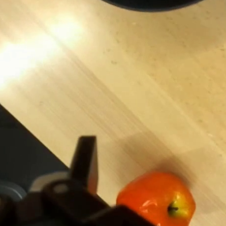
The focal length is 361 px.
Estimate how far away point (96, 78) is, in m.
0.37
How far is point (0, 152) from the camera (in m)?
1.44
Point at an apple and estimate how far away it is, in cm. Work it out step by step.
Pixel: (157, 199)
Edges: (132, 181), (192, 216)
Size in the image = sqrt((192 - 132)**2 + (216 - 181)**2) = 69 px
Actual size ~ 7.0 cm
Distance from the camera = focal length * actual size / size in the image = 361 * 7.0 / 69 = 36.6 cm
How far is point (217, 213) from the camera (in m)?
0.40
